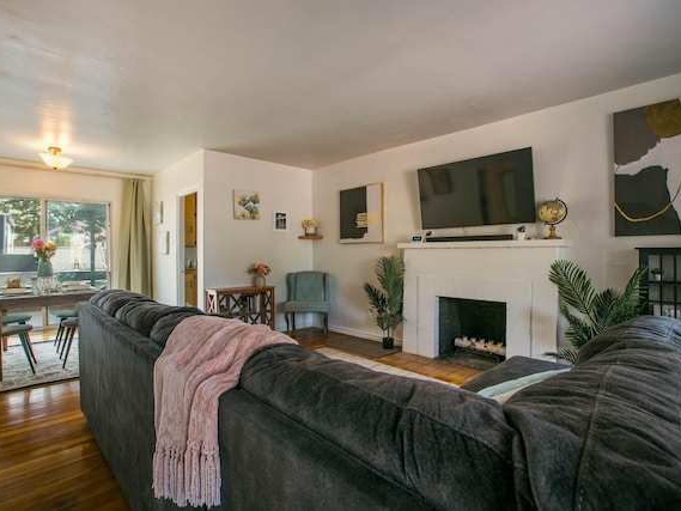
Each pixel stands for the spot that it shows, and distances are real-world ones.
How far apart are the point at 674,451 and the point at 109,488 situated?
2.25 m

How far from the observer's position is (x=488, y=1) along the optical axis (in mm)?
1802

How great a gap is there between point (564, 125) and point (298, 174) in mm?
3461

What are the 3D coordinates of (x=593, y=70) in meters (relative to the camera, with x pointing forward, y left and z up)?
(2.52, -1.79, 1.32)

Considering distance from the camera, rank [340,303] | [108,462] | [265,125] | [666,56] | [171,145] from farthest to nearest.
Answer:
[340,303] > [171,145] > [265,125] > [666,56] > [108,462]

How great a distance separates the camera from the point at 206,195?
4.29 metres

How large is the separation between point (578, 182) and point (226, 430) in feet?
11.1

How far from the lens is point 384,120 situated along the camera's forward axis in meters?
3.43

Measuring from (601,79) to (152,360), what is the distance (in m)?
3.45

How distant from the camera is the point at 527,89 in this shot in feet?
9.20

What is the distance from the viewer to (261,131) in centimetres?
368

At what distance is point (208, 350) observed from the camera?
1.04 metres

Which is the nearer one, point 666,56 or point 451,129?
point 666,56

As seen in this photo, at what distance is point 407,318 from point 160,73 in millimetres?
3374

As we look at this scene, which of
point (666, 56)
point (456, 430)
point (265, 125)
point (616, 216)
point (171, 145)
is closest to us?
point (456, 430)

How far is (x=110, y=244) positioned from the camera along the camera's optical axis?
5631mm

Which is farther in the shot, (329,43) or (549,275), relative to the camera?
(549,275)

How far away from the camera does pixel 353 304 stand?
4910 millimetres

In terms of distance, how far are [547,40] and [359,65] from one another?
115 cm

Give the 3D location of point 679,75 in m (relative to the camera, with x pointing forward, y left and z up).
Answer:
(2.63, -2.49, 1.32)

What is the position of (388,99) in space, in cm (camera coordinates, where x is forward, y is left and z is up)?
(297, -40, 133)

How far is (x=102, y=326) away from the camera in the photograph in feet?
5.88

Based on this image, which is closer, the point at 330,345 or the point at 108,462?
the point at 108,462
